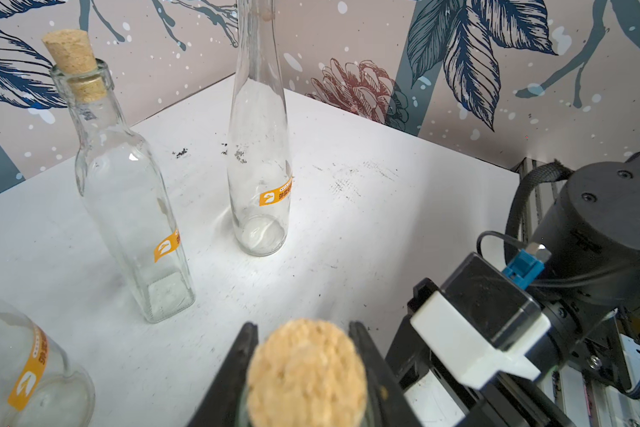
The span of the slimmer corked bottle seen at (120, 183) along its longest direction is 265 mm.
